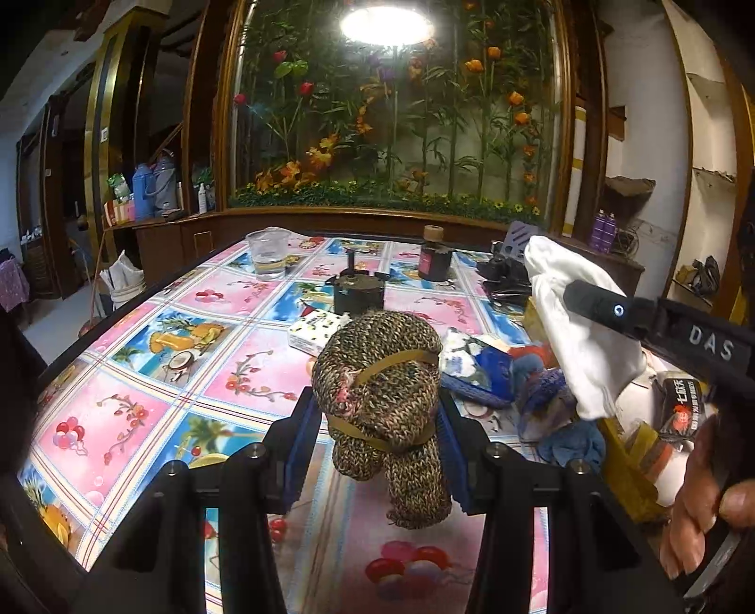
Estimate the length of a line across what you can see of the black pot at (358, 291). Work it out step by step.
Actual size ≈ 6.6 cm
Edges: (335, 276), (383, 306)
Apparent size = √((383 − 335)² + (306 − 276)²) = 57 px
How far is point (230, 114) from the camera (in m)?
1.15
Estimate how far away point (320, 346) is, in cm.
27.6
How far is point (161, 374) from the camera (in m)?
0.24
